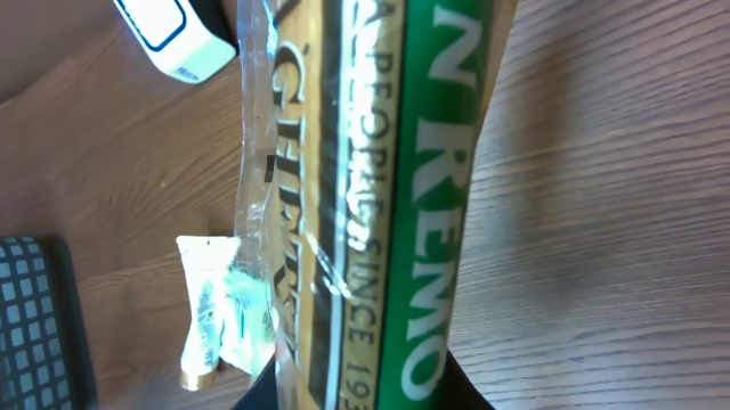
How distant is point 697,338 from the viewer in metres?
0.289

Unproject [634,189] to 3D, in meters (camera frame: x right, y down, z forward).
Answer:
(0.223, -0.011, 0.300)

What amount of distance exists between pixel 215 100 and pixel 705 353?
1.860ft

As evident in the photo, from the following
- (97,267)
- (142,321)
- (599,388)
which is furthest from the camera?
(97,267)

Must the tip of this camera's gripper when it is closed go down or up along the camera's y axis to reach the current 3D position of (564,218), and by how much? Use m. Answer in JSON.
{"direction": "up", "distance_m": 0.022}

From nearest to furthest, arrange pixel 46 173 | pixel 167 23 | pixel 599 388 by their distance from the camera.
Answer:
pixel 599 388 < pixel 167 23 < pixel 46 173

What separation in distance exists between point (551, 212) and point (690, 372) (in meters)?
0.162

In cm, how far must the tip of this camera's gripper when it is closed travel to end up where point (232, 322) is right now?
42.0

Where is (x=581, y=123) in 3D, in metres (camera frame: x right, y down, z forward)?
(0.187, -0.068, 0.312)

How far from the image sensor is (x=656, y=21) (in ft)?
0.937

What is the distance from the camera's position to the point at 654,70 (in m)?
0.288

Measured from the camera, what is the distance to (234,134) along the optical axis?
0.480m

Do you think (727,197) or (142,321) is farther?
(142,321)

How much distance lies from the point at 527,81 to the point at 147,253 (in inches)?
22.55

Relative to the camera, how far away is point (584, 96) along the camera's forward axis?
31.0cm

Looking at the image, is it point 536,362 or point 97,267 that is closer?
point 536,362

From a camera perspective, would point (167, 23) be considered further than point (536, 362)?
Yes

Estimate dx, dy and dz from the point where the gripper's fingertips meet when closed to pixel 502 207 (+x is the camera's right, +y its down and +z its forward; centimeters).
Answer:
(13.2, -3.1, 25.0)

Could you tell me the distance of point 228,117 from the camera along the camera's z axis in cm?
48.1

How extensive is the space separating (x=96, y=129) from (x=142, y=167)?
0.429 ft

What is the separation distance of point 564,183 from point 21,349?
0.794 meters

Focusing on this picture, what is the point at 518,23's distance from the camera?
0.327 meters

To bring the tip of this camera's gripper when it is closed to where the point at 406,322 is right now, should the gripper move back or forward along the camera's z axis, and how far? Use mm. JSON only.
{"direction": "back", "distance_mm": 43}

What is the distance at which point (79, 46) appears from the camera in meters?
0.608

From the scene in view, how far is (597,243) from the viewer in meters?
0.314

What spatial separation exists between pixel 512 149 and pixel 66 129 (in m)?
0.732

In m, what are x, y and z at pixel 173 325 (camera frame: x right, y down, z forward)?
(-0.286, 0.186, 0.560)
